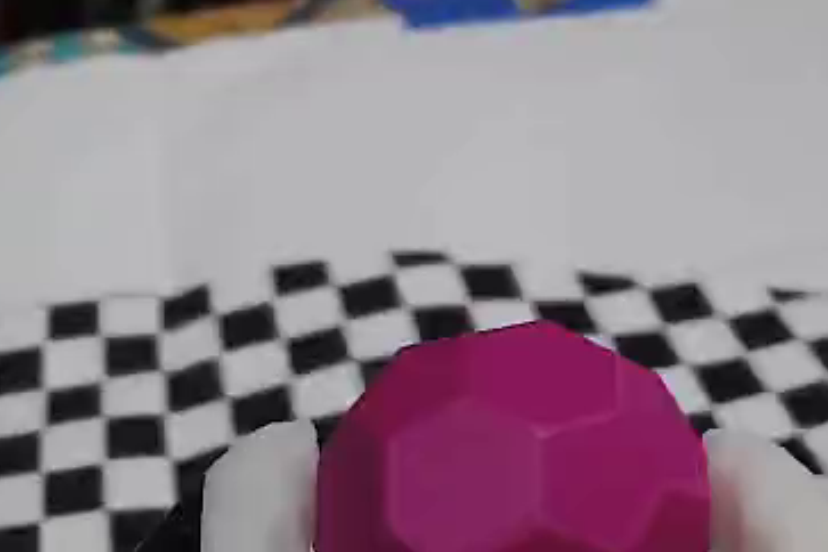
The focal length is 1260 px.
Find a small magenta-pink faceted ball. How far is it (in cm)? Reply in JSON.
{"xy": [516, 491], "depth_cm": 10.4}
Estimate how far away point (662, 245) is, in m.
0.44
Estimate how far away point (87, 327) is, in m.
0.39
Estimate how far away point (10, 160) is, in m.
0.47
